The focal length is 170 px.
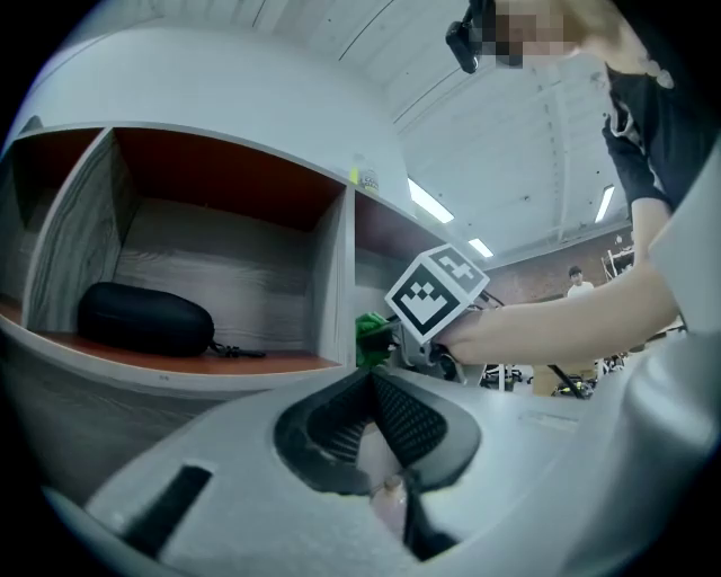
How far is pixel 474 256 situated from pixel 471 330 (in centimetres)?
508.1

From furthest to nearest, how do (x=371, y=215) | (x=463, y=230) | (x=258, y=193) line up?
(x=463, y=230), (x=371, y=215), (x=258, y=193)

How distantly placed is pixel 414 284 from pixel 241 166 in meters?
0.23

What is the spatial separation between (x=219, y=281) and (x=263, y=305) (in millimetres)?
72

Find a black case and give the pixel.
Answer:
(144,320)

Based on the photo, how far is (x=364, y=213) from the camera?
252 mm

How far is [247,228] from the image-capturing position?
0.23 metres

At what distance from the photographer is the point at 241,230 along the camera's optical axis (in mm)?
225

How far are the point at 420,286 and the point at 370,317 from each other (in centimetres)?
13.8

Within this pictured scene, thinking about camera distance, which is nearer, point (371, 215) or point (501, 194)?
point (371, 215)

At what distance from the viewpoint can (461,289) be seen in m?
0.13

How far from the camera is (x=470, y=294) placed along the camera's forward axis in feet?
0.44

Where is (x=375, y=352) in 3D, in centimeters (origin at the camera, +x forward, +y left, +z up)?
(25.3, -2.0, -10.2)

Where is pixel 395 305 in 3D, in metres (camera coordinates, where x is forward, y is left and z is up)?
(0.177, -0.035, -0.021)

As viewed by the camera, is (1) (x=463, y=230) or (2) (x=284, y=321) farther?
(1) (x=463, y=230)

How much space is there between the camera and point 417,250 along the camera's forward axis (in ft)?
1.24

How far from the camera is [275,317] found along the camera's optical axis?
0.23m

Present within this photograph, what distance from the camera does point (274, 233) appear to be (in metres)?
0.26
